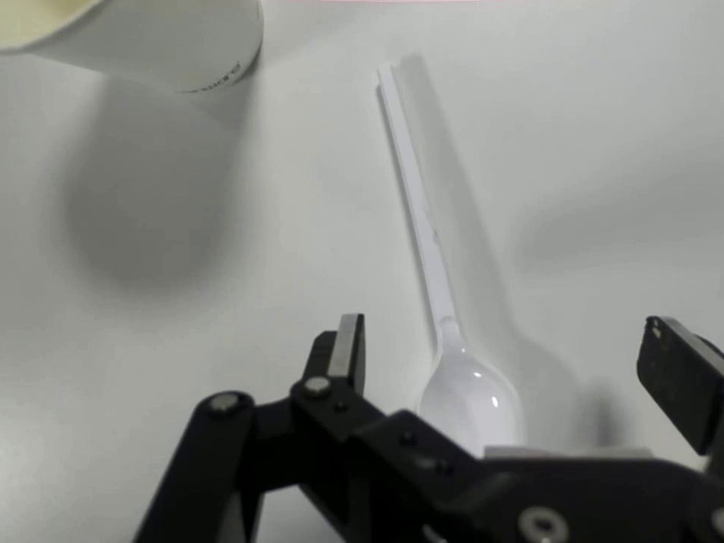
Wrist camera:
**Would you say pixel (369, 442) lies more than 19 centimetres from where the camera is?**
Nope

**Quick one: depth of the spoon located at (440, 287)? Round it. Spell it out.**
Nineteen centimetres

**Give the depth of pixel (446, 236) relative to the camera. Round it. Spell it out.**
Nineteen centimetres

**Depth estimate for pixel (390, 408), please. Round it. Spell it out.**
Twenty centimetres

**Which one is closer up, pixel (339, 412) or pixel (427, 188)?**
Pixel (339, 412)

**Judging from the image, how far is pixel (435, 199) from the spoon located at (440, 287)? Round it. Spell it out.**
Three centimetres

